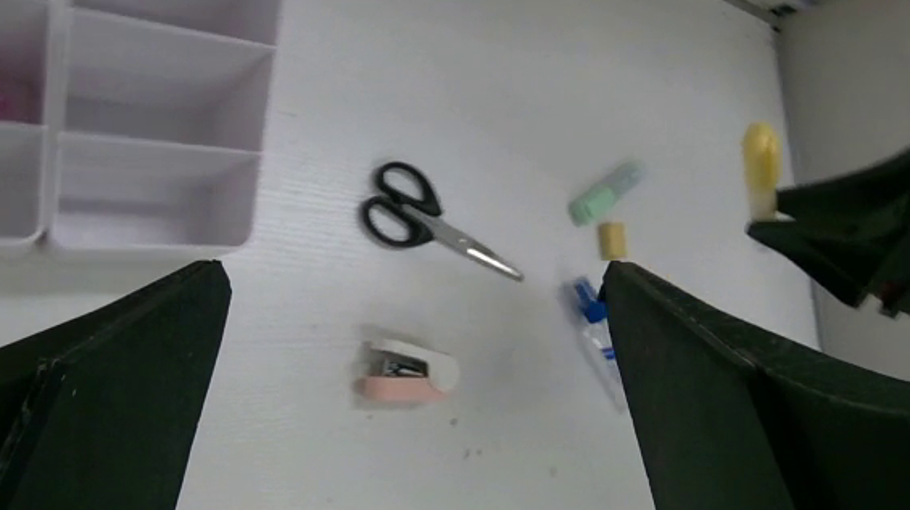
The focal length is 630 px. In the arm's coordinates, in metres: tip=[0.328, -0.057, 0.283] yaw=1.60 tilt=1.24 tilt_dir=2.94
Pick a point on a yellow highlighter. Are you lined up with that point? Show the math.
Yellow highlighter: at (762, 148)
Going straight down, the gripper lands at: (172, 340)
Gap right in the picture ≈ 0.266 m
Gap up in the picture ≈ 0.103 m
Picture right, in the arm's axes = (cos(yaw), sin(yaw)) = (cos(1.60), sin(1.60)) = (-0.029, 1.000)
Picture up, in the arm's axes = (-sin(yaw), cos(yaw)) = (-1.000, -0.029)
Move = gap right × picture right + gap up × picture up = 0.266 × (-0.029, 1.000) + 0.103 × (-1.000, -0.029) = (-0.111, 0.263) m
Goal = tip + move = (0.328, -0.057) + (-0.111, 0.263) = (0.217, 0.206) m
Length of the move = √((-0.111)² + 0.263²) = 0.285 m
Lined up (within 0.02 m)? 0.285 ≥ 0.02, so no
